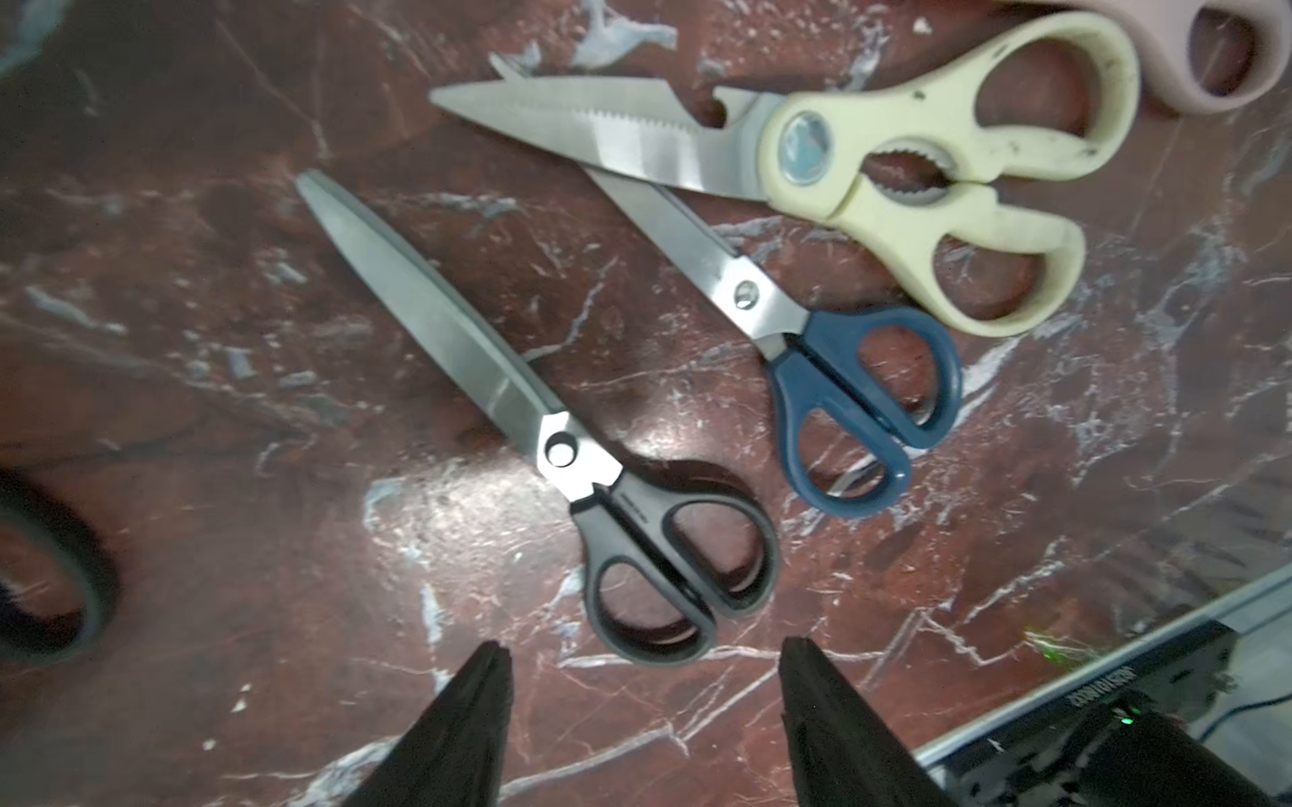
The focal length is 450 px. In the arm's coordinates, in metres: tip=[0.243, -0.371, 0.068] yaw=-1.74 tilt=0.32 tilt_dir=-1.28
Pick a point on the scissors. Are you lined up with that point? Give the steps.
Scissors: pixel (626, 511)
Going straight down, the gripper lands at: (603, 530)
Error right in the picture ≈ 0.007 m
Error up in the picture ≈ 0.005 m
Picture right, in the arm's axes = (cos(yaw), sin(yaw)) = (cos(-1.74), sin(-1.74)) = (-0.168, -0.986)
Picture up, in the arm's axes = (-sin(yaw), cos(yaw)) = (0.986, -0.168)
Move = error right × picture right + error up × picture up = 0.007 × (-0.168, -0.986) + 0.005 × (0.986, -0.168) = (0.004, -0.008) m
New position = tip + move = (0.243, -0.371) + (0.004, -0.008) = (0.247, -0.379) m
Length of the move = √(0.004² + (-0.008)²) = 0.009 m
Lined up (within 0.02 m)? 0.009 < 0.02, so yes
